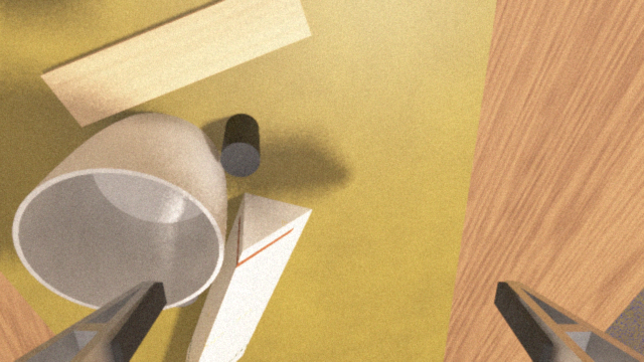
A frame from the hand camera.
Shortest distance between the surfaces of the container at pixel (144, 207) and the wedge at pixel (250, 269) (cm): 0.9
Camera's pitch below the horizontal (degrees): 57
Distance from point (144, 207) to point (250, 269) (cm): 5.8
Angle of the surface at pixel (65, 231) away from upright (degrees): 2
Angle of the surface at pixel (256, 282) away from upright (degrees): 41
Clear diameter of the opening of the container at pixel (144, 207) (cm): 6.0
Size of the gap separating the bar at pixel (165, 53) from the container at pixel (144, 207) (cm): 0.3
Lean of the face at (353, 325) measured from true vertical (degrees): 90
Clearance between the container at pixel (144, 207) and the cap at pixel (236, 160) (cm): 0.4
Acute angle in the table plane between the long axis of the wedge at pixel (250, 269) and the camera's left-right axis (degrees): 67
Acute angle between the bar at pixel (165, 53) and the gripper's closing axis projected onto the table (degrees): 18
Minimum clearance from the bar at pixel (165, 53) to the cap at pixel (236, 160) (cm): 2.1
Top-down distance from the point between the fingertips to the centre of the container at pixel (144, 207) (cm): 6.4
